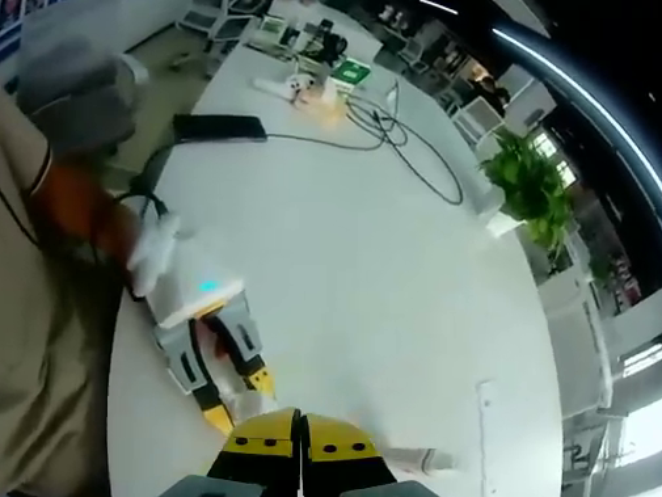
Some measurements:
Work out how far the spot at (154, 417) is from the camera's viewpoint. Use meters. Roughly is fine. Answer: That's 0.19 meters.
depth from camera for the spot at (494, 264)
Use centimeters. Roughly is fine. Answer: Its depth is about 71 centimeters.
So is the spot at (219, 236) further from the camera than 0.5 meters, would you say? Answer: no
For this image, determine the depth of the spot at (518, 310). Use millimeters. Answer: I'd estimate 674 millimeters.
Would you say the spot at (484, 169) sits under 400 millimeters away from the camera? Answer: no
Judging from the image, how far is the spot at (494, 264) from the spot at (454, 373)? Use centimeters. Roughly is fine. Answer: Estimated: 43 centimeters.
